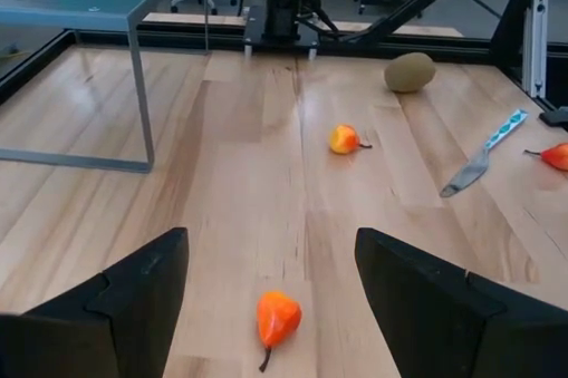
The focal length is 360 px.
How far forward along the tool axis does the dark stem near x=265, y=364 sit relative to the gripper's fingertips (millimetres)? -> approx. 80 mm
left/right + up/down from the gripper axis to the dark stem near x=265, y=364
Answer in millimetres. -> 4 mm to the right, 131 mm down
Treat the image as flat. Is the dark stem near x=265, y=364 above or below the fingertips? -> below
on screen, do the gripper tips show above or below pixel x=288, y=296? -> above
